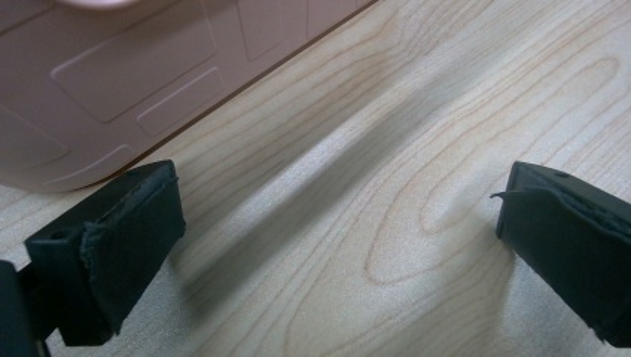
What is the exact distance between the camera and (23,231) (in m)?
0.10

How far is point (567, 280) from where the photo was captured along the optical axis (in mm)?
68

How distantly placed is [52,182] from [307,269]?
0.07 metres

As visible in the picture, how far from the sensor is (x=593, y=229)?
0.200 feet

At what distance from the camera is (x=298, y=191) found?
0.334 feet

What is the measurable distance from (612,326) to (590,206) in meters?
0.02

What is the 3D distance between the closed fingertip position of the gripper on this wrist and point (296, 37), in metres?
0.05

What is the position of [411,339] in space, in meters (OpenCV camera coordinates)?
(0.026, 0.043, 0.086)

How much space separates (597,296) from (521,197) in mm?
25

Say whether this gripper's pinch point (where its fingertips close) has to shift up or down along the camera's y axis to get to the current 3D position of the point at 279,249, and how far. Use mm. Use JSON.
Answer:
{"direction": "down", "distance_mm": 19}

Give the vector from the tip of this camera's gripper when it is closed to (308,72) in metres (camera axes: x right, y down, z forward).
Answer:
(-0.012, -0.041, 0.008)

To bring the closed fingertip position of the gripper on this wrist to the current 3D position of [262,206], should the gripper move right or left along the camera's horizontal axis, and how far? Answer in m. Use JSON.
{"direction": "left", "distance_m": 0.026}

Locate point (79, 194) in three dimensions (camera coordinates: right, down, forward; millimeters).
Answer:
(-73, 5, 100)

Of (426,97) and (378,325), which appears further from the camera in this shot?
(426,97)

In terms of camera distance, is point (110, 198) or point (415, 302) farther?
point (415, 302)

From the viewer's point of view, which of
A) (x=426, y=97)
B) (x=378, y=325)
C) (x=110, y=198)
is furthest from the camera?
(x=426, y=97)

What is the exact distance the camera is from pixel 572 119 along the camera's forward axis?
0.370 ft

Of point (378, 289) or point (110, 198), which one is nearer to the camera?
point (110, 198)

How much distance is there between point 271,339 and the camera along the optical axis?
0.281 ft

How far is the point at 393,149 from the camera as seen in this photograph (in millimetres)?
108

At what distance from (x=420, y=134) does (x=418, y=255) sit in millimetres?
41

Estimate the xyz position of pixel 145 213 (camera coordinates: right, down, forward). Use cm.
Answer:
(-3.7, 0.7, 6.9)

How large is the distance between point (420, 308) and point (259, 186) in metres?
0.06

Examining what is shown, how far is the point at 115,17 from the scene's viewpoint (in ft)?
0.21

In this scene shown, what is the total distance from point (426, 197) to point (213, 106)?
7.8 cm

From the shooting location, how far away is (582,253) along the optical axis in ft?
0.21

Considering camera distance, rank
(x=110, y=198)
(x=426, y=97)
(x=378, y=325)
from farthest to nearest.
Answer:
1. (x=426, y=97)
2. (x=378, y=325)
3. (x=110, y=198)
